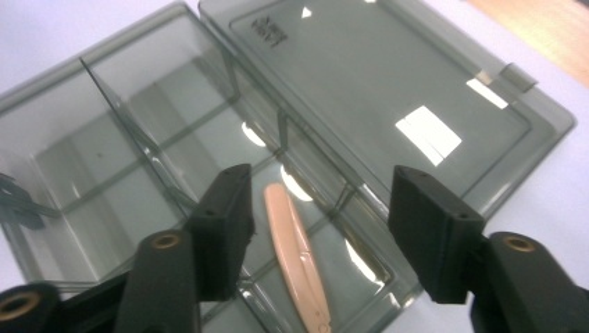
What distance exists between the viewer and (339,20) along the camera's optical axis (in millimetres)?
223

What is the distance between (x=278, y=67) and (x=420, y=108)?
0.098 metres

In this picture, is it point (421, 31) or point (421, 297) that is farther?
point (421, 31)

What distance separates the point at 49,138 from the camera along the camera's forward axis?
18.2 centimetres

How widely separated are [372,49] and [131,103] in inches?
6.61

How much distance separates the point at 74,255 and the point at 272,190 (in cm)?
11.5

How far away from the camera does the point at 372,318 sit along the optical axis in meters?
0.151

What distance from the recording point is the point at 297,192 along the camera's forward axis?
174 mm

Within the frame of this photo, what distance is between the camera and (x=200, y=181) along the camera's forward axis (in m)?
0.178

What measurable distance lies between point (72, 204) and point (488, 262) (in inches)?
7.95

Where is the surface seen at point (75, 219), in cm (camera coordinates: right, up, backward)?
(-12.4, -3.0, -17.1)

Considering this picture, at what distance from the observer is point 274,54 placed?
21.1cm

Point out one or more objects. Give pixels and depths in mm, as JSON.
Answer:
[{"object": "pink stick", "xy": [297, 257], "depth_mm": 153}, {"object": "box", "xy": [125, 139], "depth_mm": 187}]

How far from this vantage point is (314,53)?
0.211 m

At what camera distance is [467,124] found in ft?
0.627

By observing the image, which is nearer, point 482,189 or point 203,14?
point 482,189

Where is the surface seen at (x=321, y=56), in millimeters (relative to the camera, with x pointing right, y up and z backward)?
(19, 77, -210)

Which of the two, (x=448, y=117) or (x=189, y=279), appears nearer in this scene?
(x=189, y=279)
